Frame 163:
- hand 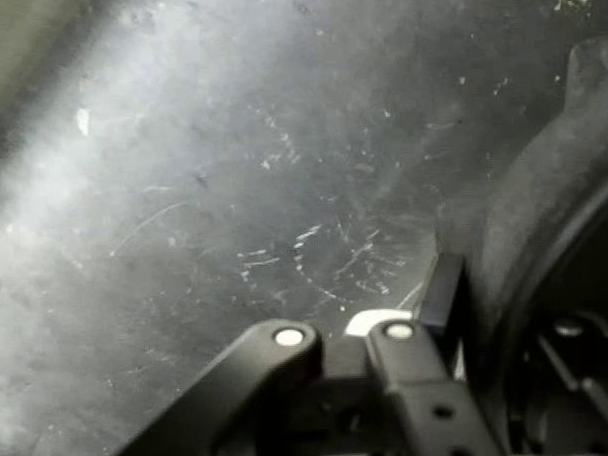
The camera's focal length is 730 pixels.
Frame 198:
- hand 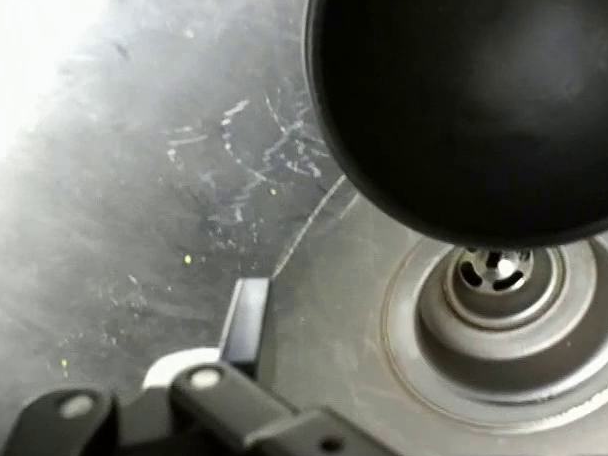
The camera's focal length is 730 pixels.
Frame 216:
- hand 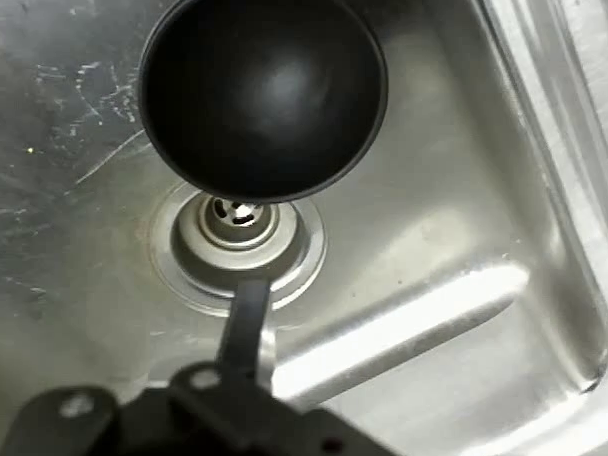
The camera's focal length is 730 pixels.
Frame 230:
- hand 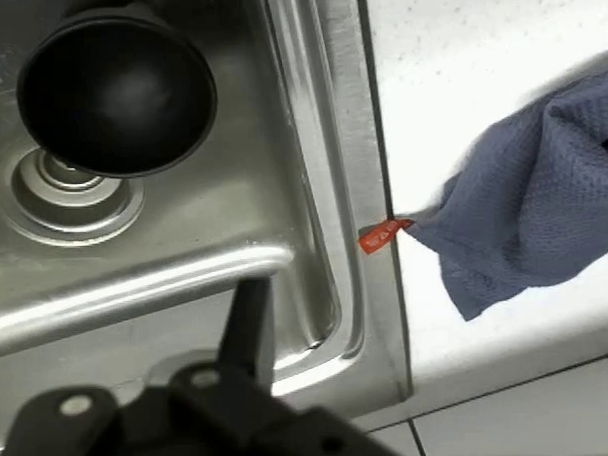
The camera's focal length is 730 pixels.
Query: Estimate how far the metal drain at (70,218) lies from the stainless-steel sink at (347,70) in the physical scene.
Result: 318 mm.
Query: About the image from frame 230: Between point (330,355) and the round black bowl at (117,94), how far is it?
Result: 255 mm.
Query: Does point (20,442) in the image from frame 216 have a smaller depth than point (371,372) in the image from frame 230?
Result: Yes.
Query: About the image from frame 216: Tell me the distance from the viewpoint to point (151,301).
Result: 501 mm.
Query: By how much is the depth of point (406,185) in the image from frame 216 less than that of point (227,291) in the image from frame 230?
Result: 193 mm.
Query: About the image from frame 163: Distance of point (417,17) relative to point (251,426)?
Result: 165 mm.
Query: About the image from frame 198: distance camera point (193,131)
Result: 262 mm.
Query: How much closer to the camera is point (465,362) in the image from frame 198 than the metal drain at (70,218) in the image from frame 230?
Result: 295 mm.
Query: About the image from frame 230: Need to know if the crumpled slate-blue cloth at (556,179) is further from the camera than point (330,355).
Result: No.
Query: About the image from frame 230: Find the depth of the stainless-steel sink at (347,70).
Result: 408 mm.
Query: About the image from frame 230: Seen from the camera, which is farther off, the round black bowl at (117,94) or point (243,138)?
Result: Point (243,138).
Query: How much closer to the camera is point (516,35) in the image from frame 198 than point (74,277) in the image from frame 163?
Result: 44 mm.
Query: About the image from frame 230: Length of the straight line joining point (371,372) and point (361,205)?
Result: 190 mm.
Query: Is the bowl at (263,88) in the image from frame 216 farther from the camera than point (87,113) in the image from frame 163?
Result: Yes.
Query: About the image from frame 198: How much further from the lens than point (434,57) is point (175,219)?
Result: 47 mm.
